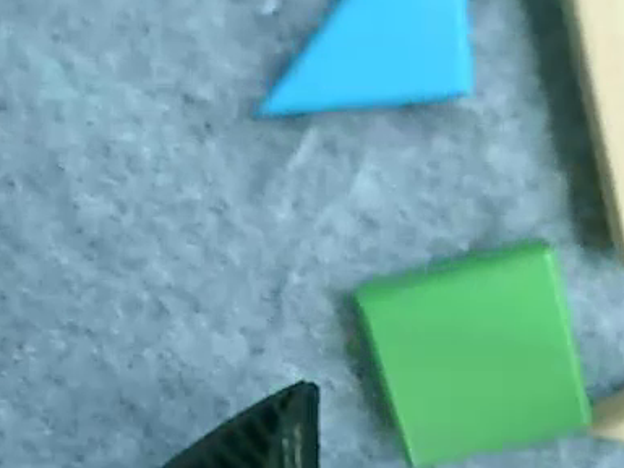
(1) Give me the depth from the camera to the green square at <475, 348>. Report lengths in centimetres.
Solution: 12.8 centimetres.
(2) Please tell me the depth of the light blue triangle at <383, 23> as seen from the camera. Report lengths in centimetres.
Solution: 11.4 centimetres.
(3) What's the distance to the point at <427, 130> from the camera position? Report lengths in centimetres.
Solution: 12.8 centimetres.
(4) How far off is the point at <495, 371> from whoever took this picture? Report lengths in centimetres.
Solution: 12.9 centimetres.
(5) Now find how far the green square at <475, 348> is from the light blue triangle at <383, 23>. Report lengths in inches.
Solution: 2.3 inches.
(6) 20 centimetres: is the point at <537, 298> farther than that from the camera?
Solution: No.
